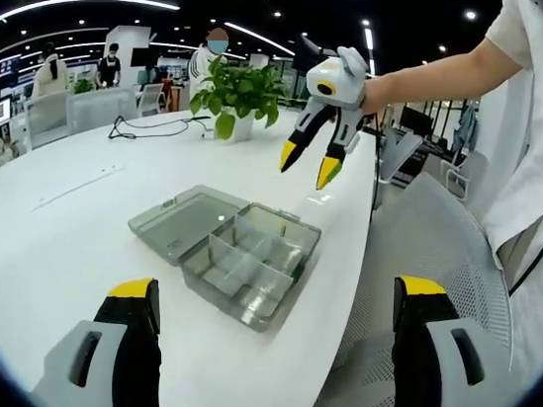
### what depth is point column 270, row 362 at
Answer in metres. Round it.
I'd estimate 0.16 metres.

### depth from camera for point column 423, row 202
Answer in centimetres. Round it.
Looks like 29 centimetres.

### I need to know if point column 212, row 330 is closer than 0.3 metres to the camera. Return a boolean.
true

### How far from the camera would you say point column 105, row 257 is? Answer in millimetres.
I'd say 219 millimetres.

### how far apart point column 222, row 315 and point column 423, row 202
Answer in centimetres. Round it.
That's roughly 35 centimetres.

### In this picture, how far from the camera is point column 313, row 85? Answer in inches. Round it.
Its depth is about 10 inches.

